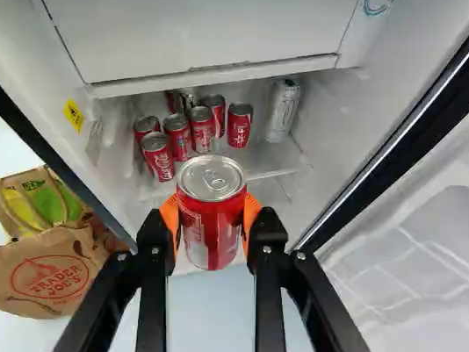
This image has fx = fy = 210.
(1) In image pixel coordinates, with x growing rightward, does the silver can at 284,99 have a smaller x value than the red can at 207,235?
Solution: No
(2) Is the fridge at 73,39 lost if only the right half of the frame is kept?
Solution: Yes
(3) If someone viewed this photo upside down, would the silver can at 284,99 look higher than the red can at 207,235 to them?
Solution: No
